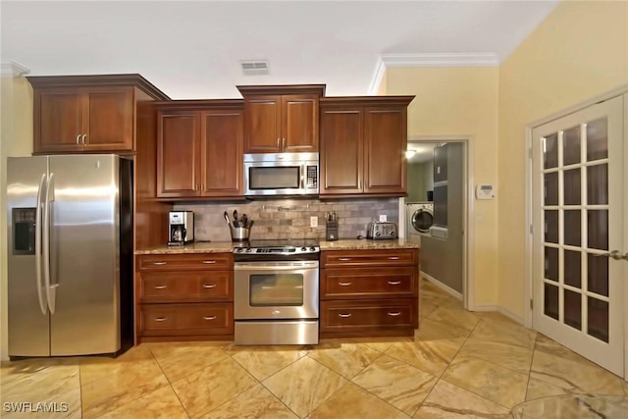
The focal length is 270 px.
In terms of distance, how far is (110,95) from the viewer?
8.35ft

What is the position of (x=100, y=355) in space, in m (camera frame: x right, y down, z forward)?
(-1.88, 1.29, 2.37)

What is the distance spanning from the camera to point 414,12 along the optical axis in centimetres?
235

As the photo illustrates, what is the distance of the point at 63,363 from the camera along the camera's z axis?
231 cm

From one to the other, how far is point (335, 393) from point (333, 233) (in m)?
1.53

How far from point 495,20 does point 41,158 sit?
422 cm

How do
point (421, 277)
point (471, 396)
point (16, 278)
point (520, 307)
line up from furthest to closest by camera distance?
point (421, 277) > point (520, 307) > point (16, 278) > point (471, 396)

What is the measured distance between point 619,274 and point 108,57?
4.98 m

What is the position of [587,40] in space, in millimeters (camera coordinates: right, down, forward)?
(2147, -1326, 2111)

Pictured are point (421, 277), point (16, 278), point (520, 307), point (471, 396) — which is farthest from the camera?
point (421, 277)

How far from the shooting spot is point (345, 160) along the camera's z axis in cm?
285

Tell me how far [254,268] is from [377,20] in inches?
99.8

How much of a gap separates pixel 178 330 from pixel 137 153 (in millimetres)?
1735

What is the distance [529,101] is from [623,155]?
1.09 meters

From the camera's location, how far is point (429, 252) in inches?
188

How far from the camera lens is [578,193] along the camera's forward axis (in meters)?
2.24

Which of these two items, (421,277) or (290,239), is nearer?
(290,239)

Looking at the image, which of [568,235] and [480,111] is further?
[480,111]

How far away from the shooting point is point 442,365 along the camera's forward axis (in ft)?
7.09

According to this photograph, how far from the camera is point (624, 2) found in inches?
72.9

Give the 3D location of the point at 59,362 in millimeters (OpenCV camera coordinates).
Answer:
(-2201, 1323, 2322)

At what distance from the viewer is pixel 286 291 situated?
254cm

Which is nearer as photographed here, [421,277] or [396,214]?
[396,214]
